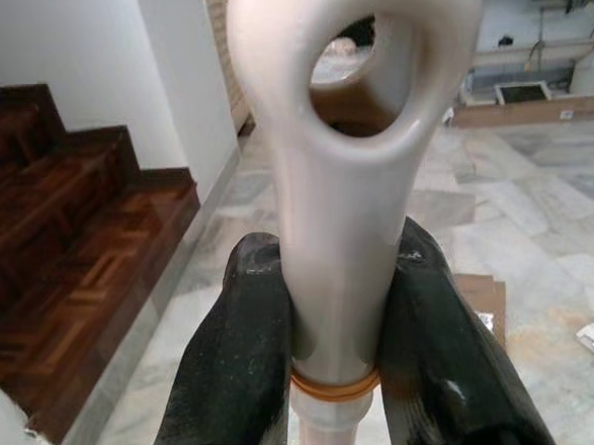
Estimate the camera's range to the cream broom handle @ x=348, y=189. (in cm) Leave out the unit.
5.9

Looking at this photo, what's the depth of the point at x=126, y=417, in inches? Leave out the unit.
37.7

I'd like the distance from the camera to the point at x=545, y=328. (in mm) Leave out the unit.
995

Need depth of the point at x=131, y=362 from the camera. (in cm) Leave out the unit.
105.6

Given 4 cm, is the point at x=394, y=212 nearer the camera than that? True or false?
False.

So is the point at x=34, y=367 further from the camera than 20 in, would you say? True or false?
True.

